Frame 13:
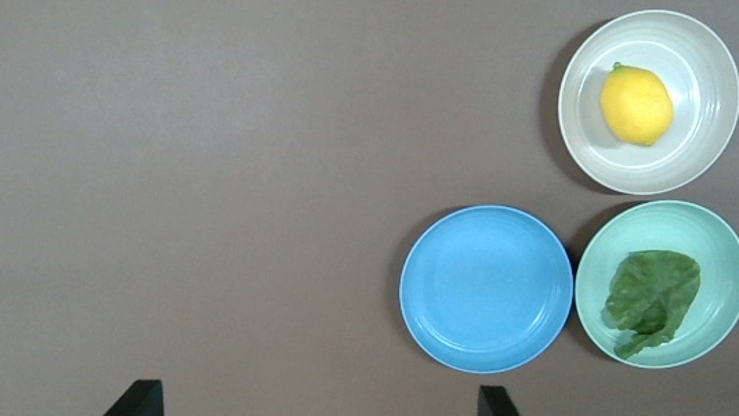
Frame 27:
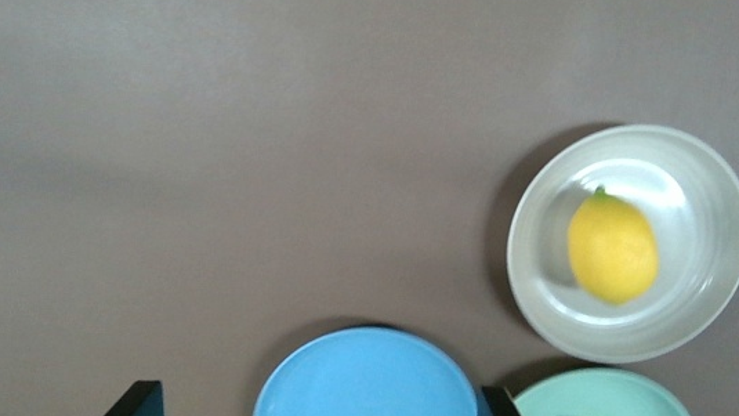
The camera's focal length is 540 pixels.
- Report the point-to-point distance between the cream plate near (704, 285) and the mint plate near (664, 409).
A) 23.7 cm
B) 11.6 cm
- B
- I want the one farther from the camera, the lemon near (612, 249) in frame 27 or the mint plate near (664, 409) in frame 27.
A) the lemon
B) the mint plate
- B
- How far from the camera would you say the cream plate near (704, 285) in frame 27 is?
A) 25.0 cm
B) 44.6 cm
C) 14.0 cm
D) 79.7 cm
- B
